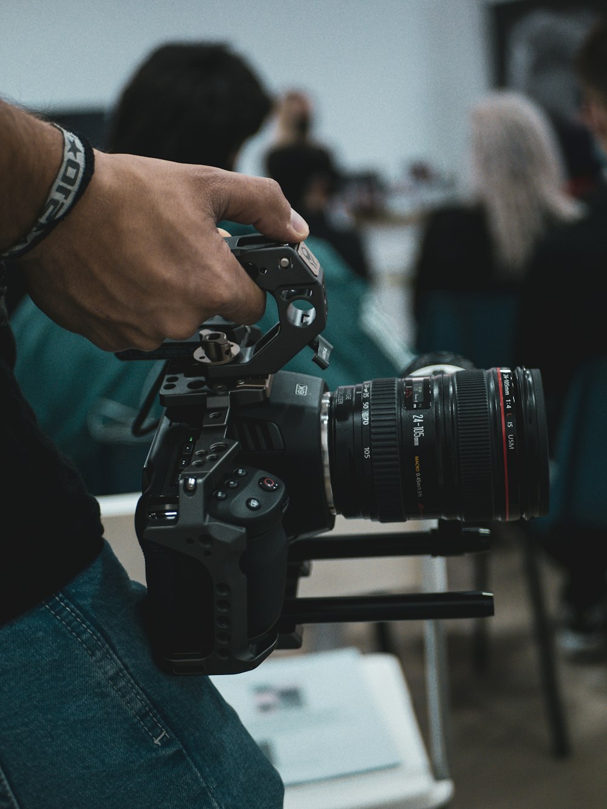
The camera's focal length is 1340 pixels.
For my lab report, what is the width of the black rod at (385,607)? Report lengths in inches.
0.5 inches
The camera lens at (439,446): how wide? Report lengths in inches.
3.3 inches
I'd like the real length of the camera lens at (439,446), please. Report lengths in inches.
5.1 inches
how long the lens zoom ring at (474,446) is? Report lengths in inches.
3.4 inches
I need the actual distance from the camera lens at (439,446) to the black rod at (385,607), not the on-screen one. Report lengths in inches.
4.1 inches
